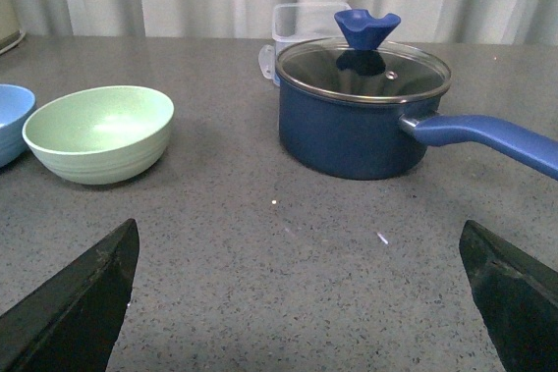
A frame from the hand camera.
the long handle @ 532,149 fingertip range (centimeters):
22.4
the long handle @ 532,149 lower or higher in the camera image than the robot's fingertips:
higher
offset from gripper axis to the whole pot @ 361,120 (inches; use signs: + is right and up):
[3.1, -3.3]
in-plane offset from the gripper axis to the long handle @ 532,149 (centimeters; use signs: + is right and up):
[16.7, -5.9]
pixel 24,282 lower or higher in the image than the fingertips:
lower
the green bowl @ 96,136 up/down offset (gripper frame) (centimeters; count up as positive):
-13.9
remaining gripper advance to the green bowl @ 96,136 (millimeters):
295
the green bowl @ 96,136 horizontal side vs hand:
left
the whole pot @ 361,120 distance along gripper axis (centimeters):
22.8
